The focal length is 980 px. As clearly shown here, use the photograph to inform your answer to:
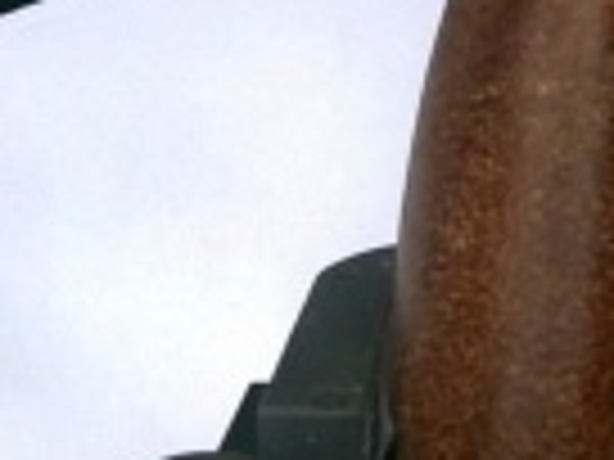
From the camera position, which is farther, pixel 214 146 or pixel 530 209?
pixel 214 146

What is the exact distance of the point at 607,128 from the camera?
6.5cm

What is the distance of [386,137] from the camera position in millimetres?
418

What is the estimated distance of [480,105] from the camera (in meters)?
0.069

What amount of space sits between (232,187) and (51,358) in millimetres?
97

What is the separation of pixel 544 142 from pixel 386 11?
16.40 inches

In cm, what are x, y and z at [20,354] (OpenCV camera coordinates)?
(-10.0, 4.5, 37.6)

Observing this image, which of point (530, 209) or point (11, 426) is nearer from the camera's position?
point (530, 209)

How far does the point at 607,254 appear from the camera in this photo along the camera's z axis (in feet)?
0.210

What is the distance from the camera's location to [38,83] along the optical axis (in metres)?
0.467

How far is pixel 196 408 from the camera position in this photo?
13.78 inches

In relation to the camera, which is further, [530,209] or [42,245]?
[42,245]

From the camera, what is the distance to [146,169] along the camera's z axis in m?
0.425

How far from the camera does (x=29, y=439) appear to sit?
353 mm

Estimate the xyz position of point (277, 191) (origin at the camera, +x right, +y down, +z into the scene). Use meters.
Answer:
(-0.010, -0.015, 0.408)

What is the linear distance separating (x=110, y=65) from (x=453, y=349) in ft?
1.383

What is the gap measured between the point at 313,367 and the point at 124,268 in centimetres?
32.2
